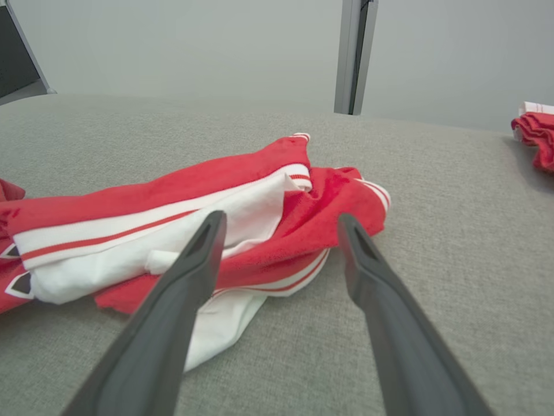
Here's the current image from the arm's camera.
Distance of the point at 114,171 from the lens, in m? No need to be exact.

0.27 metres

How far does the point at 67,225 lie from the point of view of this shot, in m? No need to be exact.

0.15 metres

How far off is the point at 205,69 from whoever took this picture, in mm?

701 millimetres

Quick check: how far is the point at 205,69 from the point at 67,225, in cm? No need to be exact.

66 centimetres

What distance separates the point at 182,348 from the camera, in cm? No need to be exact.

7 centimetres

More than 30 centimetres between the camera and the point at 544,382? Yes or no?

No

